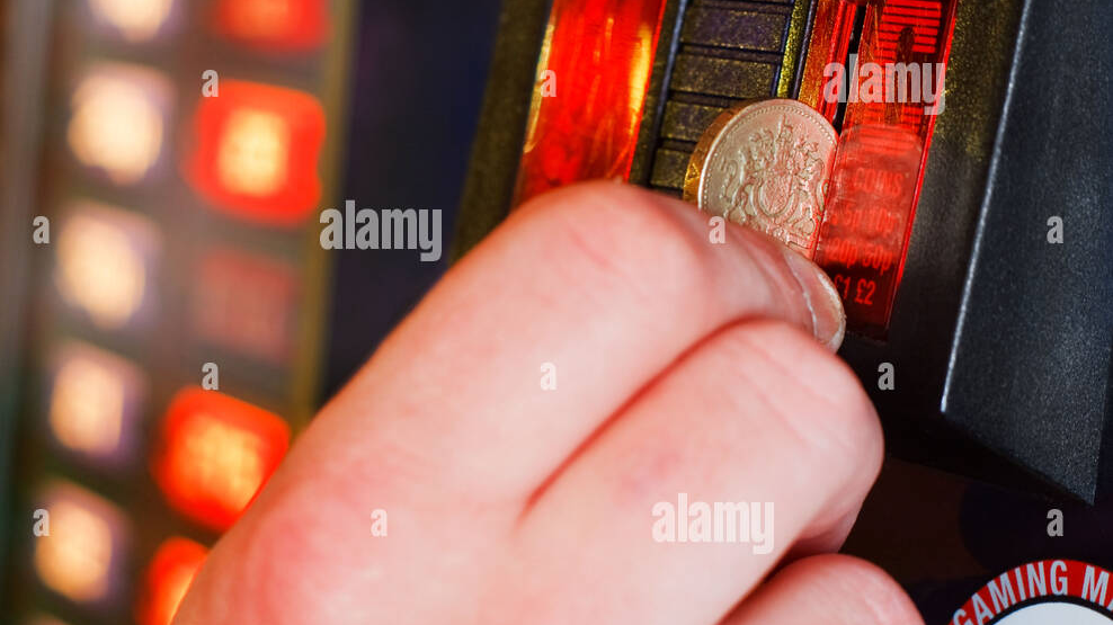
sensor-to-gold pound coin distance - 31.7 centimeters.
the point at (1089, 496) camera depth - 32.0 centimeters.
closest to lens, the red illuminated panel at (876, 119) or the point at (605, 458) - The point at (605, 458).
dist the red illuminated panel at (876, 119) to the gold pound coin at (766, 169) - 1.8 centimeters.
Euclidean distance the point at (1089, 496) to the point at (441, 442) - 11.9 centimeters.
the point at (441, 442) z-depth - 26.3 centimeters.
